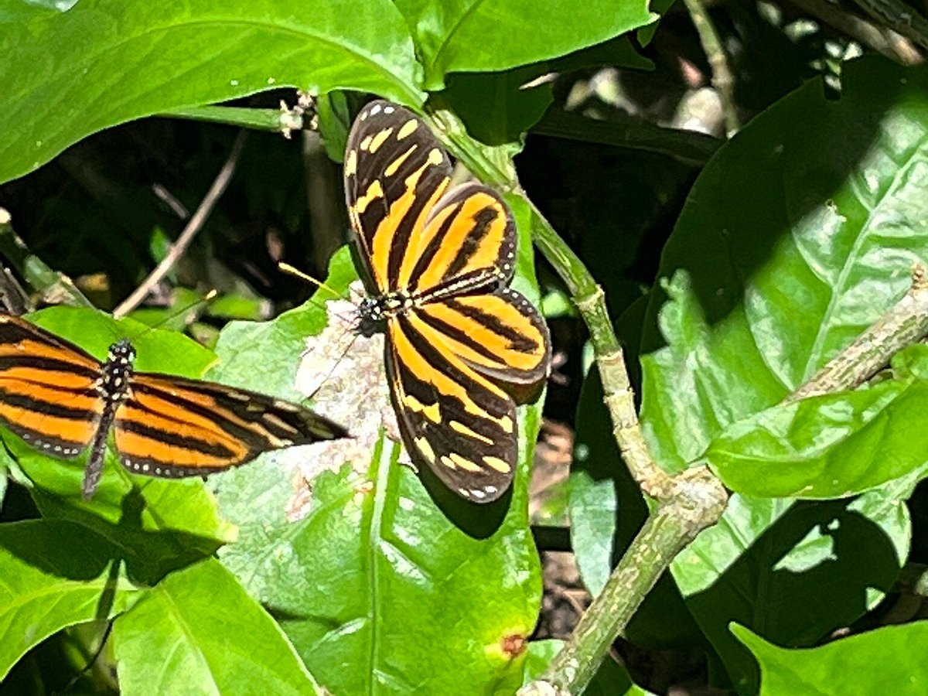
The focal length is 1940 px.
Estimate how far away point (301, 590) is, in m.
0.31
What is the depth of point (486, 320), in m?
0.32
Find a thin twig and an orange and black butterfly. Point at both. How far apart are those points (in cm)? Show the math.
Thin twig: at (187, 231), depth ≈ 40.7 cm
Orange and black butterfly: at (441, 301), depth ≈ 32.2 cm
Offset across the image ≈ 5.7 cm
Depth offset = 40.7 − 32.2 = 8.5 cm
Straight-line distance = √(offset across the image² + depth offset²) = √(5.7² + 8.5²) = 10.2 cm
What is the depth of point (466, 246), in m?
0.31
